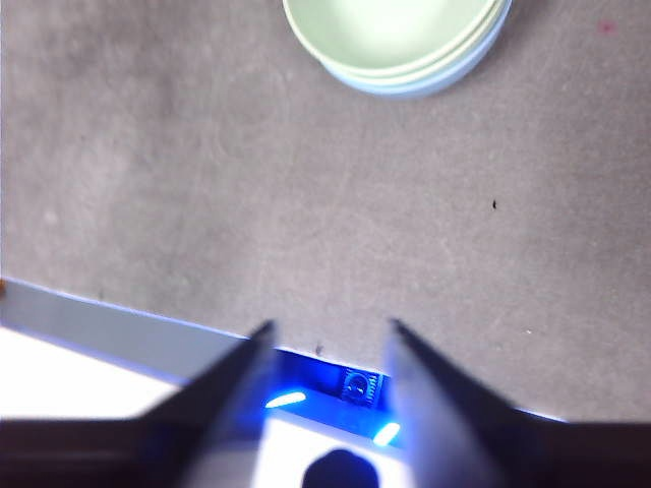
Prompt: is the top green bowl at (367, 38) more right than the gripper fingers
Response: Yes.

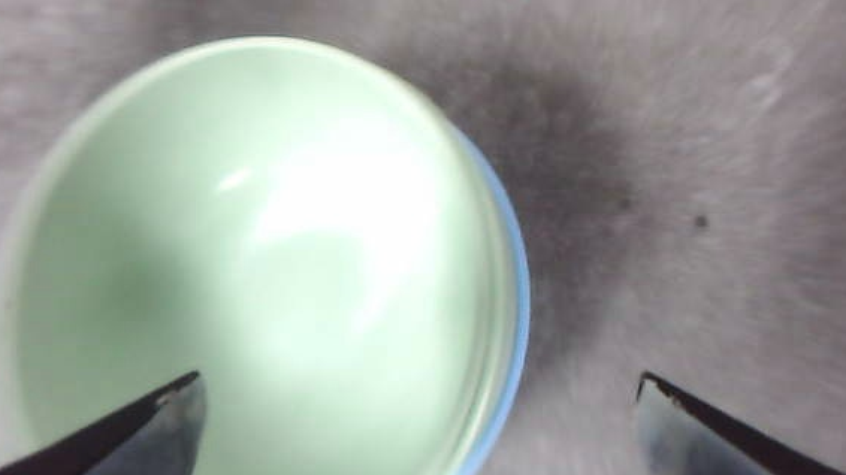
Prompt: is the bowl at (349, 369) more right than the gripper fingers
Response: No.

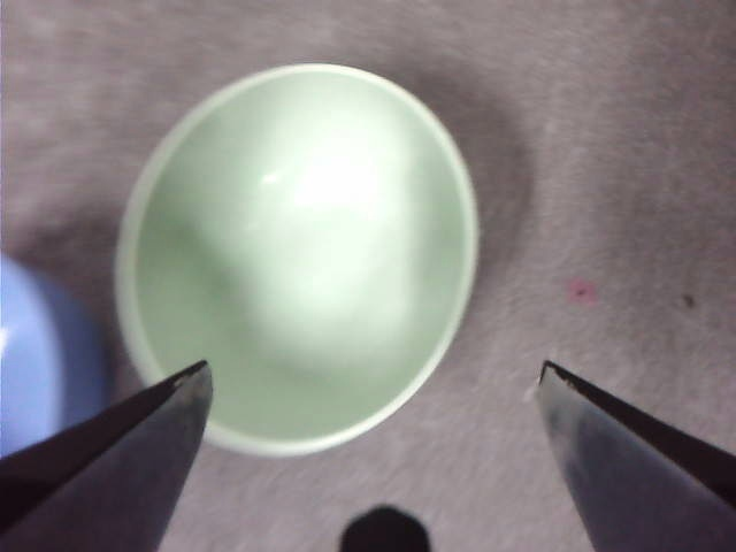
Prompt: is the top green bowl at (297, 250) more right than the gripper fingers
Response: No.

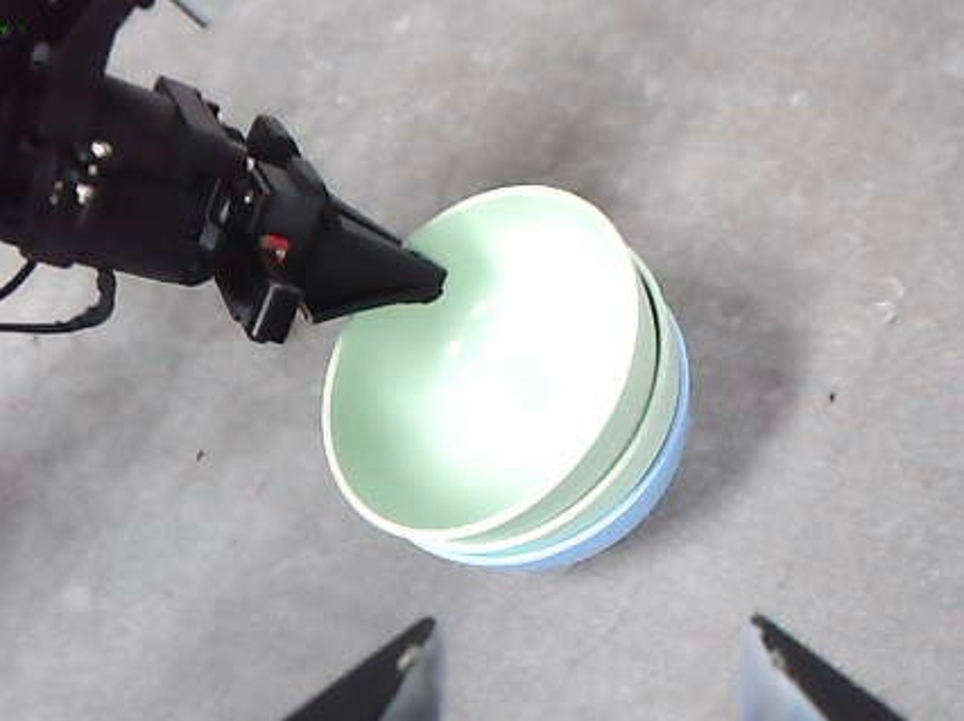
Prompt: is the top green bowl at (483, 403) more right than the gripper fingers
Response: No.

